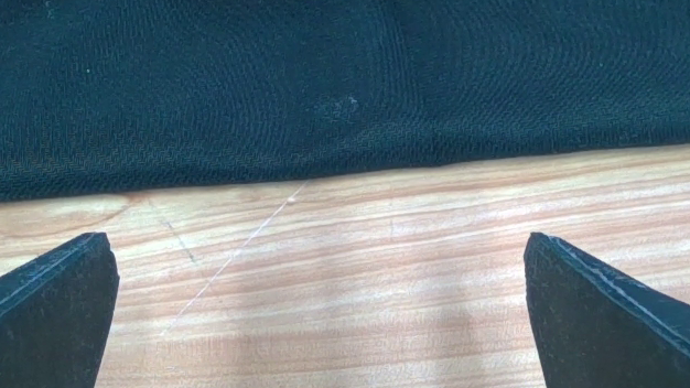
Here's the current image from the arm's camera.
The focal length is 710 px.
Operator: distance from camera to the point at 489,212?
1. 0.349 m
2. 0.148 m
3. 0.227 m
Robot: 3
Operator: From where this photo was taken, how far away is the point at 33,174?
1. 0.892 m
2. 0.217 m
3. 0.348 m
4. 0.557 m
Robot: 2
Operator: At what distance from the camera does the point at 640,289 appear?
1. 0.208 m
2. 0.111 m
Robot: 2
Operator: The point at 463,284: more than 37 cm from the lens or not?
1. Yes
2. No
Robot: 2
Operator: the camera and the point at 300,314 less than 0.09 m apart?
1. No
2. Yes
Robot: 1
